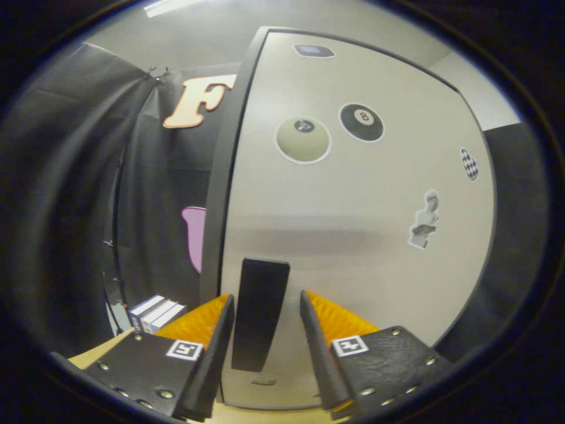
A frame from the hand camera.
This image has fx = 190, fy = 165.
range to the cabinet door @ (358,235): 15 centimeters
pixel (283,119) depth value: 15 centimeters
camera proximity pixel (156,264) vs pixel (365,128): Pixel (365,128)
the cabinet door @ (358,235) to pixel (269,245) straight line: 7 centimeters
